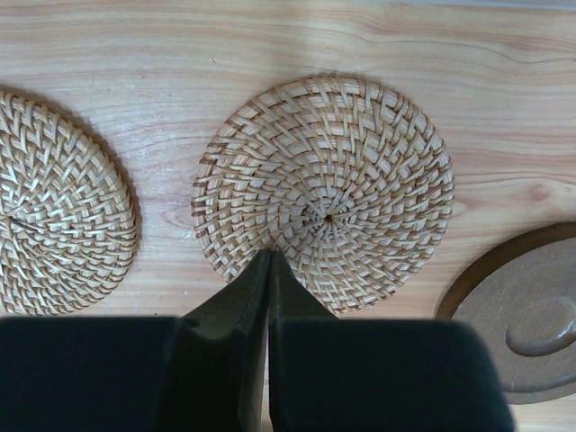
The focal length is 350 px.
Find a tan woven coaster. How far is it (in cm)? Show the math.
Location: (328, 171)
Opposite edges: (204, 154), (445, 224)
Size in pixels = √((445 − 204)² + (224 − 154)²) = 251 px
Physical size ≈ 10.3 cm
Depth = focal length × physical size ÷ size in pixels = 350 × 10.3 ÷ 251 = 14.4 cm
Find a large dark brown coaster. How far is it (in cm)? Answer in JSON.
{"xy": [515, 294], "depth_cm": 16.3}
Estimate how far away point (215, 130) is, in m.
0.132
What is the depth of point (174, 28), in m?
0.116
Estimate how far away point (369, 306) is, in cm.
17.3
